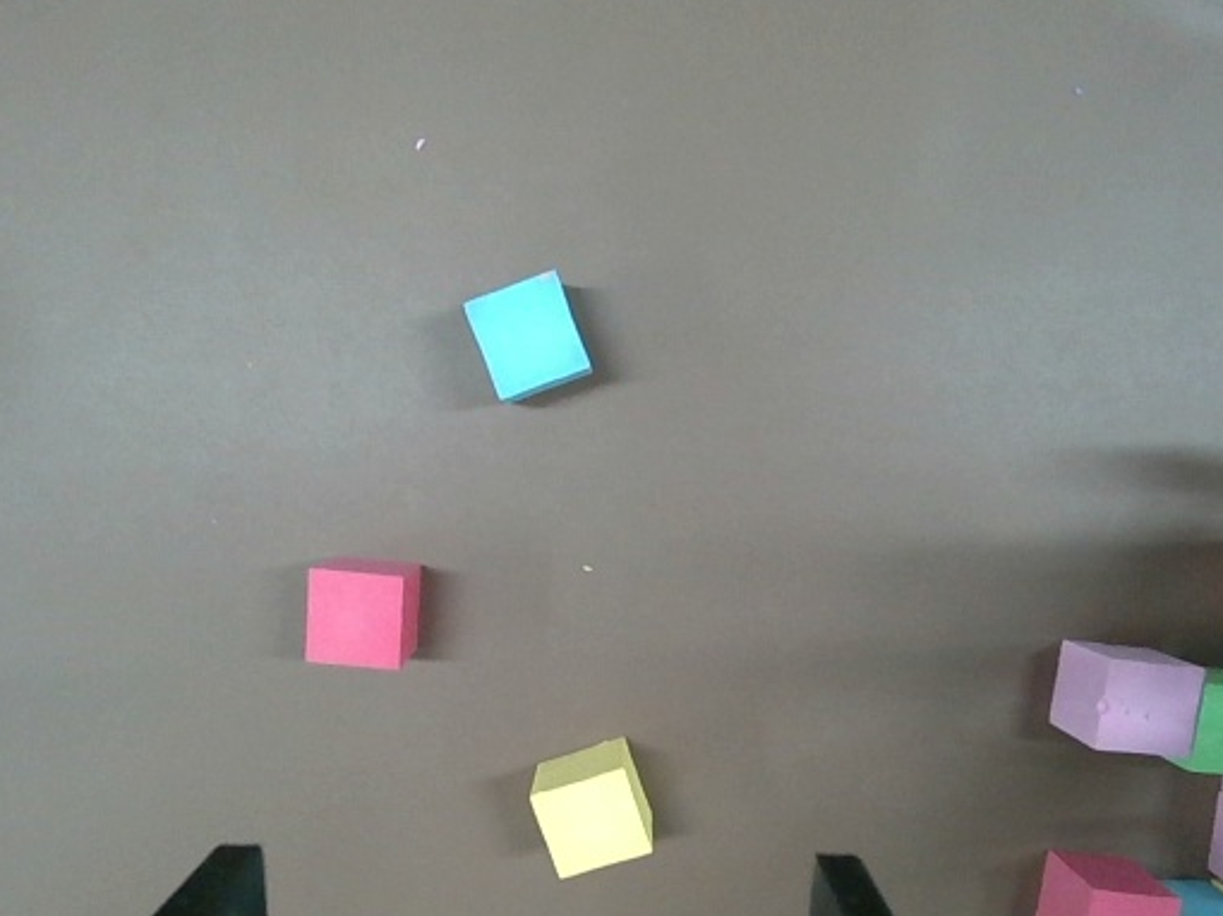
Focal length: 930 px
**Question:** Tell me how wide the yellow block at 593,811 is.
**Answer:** It's about 6.8 cm across.

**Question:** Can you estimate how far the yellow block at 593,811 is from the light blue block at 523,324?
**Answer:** Somewhere around 30.3 cm.

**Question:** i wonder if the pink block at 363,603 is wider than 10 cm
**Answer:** No.

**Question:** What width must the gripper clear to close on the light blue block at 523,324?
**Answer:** The light blue block at 523,324: about 5.5 cm.

